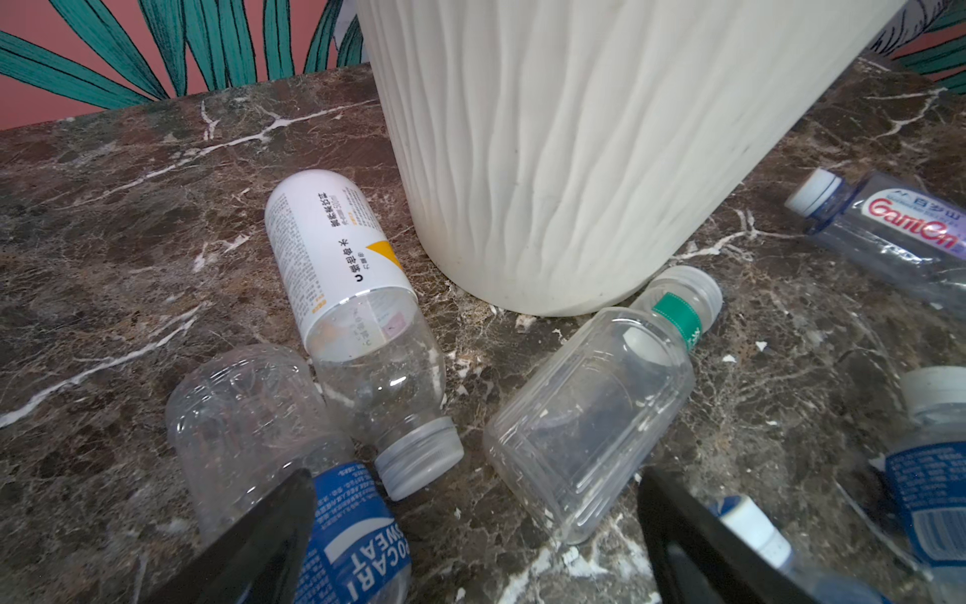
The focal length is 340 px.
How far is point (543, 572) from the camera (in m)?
0.169
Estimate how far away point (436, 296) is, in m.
0.250
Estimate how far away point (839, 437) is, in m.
0.204
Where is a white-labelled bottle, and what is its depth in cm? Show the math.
Location: (367, 336)
Opposite edges: (309, 353), (417, 306)
Span in pixels = sqrt((417 - 309)**2 + (353 - 306)**2) = 118 px
Physical span ~ 5.9 cm
Depth = focal length * physical span / span in pixels = 340 * 5.9 / 118 = 17.0 cm
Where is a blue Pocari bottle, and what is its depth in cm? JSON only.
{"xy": [742, 517], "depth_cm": 14.3}
